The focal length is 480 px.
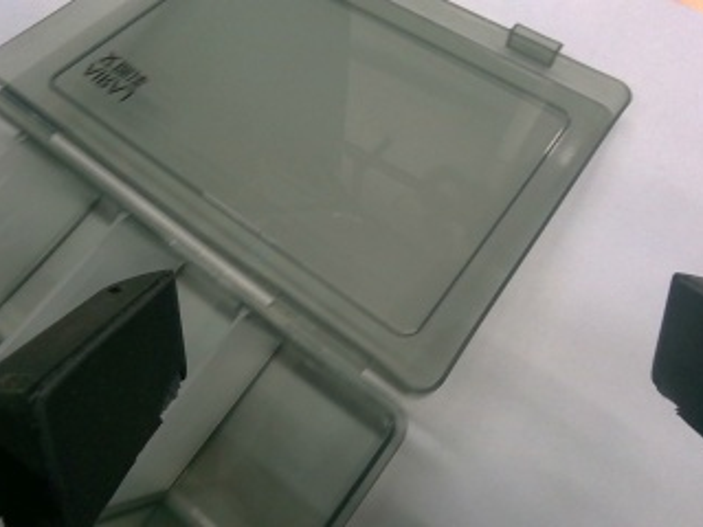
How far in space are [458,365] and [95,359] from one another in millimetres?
116

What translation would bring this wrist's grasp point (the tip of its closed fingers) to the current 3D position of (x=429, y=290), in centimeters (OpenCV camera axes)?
(1.3, 0.3, 5.4)

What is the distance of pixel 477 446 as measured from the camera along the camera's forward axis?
0.148 metres

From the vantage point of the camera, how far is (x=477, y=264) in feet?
0.545

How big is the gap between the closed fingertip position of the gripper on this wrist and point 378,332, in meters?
0.054

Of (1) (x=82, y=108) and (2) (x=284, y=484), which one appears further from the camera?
(1) (x=82, y=108)

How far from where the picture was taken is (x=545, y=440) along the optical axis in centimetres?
14.6

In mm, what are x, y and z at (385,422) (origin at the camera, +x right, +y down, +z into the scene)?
(11, 51, 153)

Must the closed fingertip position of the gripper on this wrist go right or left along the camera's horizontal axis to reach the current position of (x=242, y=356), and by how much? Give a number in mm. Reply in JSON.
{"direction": "left", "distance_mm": 45}

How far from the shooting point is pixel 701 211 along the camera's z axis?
0.530 ft

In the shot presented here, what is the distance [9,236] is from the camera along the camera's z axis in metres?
0.169

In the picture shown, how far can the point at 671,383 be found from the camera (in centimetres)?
8.4

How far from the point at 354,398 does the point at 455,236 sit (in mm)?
67

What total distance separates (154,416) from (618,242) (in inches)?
6.04

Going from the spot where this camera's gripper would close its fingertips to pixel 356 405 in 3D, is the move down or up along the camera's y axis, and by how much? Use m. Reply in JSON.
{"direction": "down", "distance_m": 0.040}

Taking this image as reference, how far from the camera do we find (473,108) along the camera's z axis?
185 millimetres

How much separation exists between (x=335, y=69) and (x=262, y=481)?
0.522ft

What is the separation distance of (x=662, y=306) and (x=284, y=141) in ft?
0.489

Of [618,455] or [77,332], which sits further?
[618,455]

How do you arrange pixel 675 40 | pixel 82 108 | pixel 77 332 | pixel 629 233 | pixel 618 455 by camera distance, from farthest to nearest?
pixel 82 108
pixel 675 40
pixel 629 233
pixel 618 455
pixel 77 332

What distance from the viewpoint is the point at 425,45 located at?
0.648ft

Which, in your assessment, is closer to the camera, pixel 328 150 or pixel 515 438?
pixel 515 438

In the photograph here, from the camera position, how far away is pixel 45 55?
0.222 metres

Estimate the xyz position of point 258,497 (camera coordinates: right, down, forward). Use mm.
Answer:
(-29, 73, 150)

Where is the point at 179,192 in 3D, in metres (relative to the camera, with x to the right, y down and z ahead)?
(-0.067, -0.028, 0.189)

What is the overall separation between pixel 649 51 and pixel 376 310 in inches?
5.93

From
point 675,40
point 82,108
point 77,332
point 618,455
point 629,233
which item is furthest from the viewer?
point 82,108
